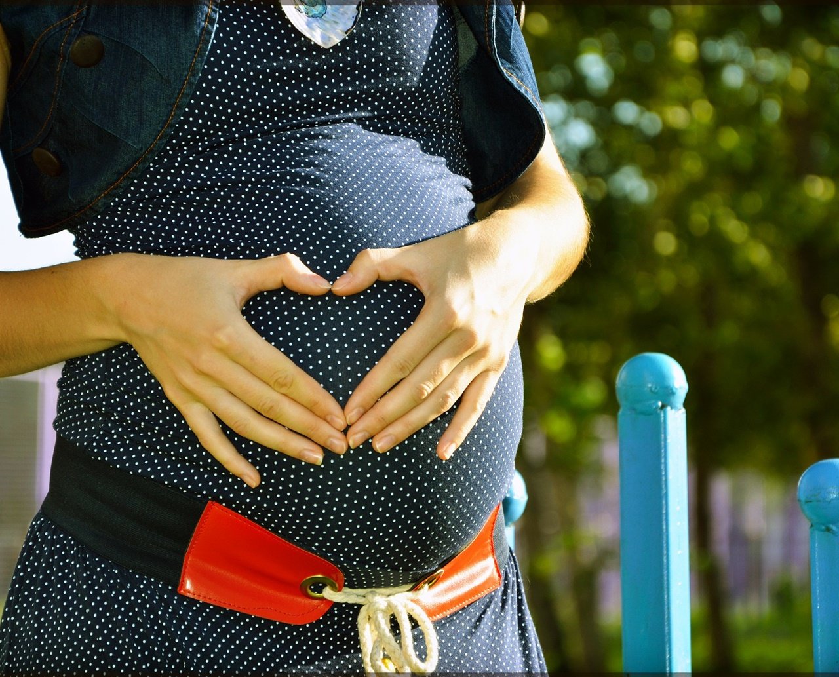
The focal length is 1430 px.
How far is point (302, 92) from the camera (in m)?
1.091
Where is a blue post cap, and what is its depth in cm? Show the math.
Position in the image: (651, 383)
Edge pixels: (616, 384), (686, 382)
Apparent size = √((686 − 616)² + (384 − 382)²) = 70 px
Physical size ≈ 7.0 cm
Depth = focal length × physical size ÷ apparent size = 1430 × 7.0 ÷ 70 = 143.0 cm
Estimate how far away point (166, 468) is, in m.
1.001
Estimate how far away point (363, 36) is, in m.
1.127
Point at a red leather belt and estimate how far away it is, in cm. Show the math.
Position in the image: (233, 544)
Edge pixels: (41, 508), (494, 588)
Apparent size = √((494 − 41)² + (588 − 508)²) = 460 px
Physical size ≈ 32.5 cm
Depth = focal length × physical size ÷ apparent size = 1430 × 32.5 ÷ 460 = 101.0 cm
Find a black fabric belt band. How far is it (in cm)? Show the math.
Position in the image: (152, 520)
Edge pixels: (48, 497), (501, 567)
Apparent size = √((501 − 48)² + (567 − 497)²) = 458 px
Physical size ≈ 32.3 cm
Depth = focal length × physical size ÷ apparent size = 1430 × 32.3 ÷ 458 = 100.8 cm
